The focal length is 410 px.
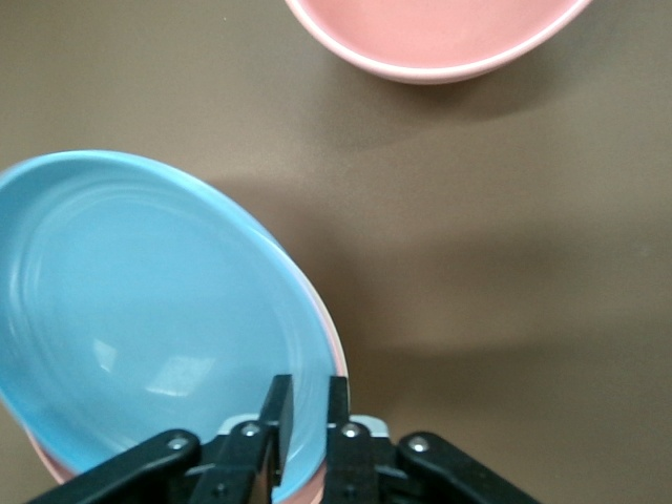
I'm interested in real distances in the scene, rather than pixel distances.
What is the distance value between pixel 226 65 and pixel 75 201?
106 mm

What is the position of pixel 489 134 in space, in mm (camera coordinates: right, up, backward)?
(74, 58, -199)

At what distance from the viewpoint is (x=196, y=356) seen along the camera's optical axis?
219 millimetres

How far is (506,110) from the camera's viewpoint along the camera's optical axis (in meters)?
0.20

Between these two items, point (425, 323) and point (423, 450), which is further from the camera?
point (425, 323)

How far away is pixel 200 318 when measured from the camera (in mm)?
213

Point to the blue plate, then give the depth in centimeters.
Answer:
(135,316), 21.8 centimeters

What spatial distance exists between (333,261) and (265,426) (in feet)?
0.37

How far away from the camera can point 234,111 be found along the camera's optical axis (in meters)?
0.22

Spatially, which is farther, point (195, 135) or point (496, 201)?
point (195, 135)

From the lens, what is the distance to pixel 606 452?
0.658ft

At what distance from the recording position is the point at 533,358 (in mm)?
204

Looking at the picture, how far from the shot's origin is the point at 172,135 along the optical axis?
0.767 feet

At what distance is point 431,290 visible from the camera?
21.2 centimetres

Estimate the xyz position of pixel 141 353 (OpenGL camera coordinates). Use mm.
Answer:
(-109, -55, -223)

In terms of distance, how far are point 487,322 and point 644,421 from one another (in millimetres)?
87

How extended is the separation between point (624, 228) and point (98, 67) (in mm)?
300

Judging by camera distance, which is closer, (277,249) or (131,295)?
(277,249)
